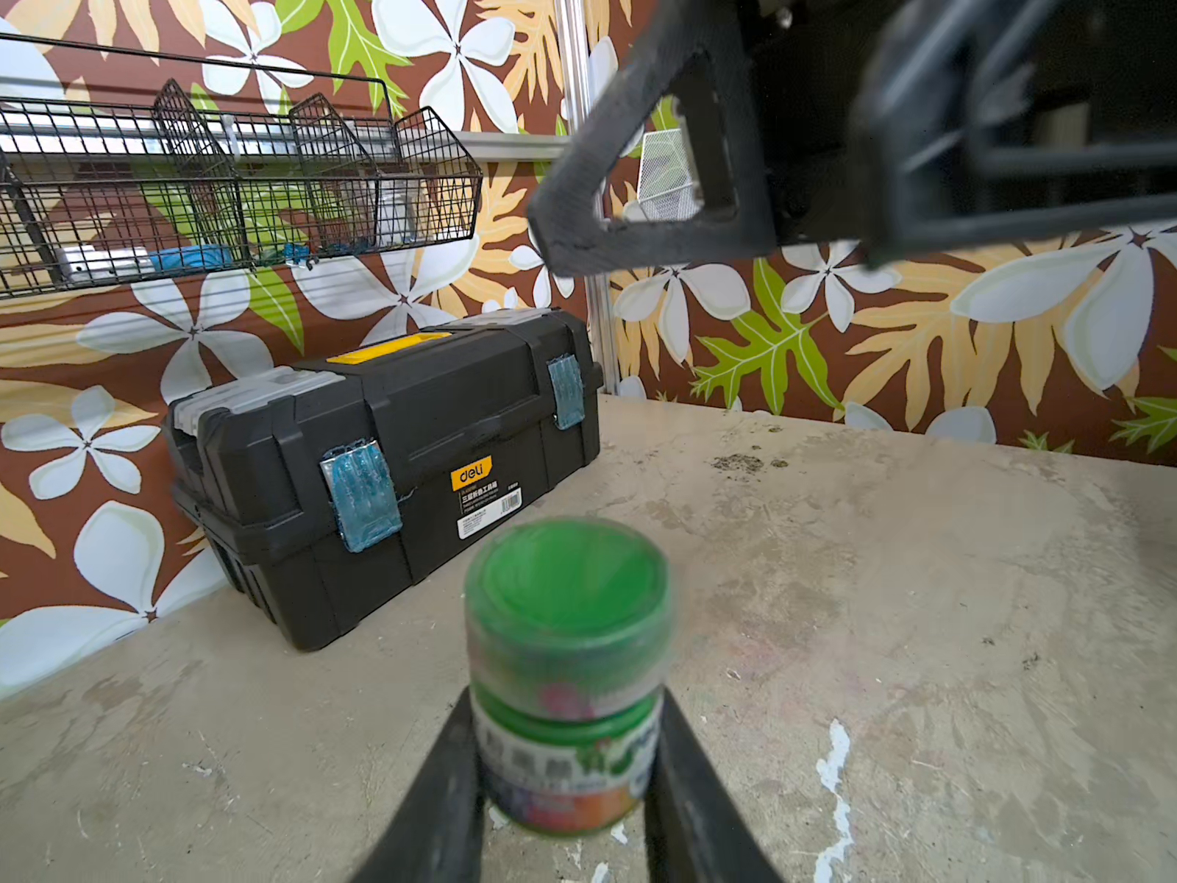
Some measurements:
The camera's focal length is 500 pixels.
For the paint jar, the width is 0.027 m.
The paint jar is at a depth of 0.074 m.
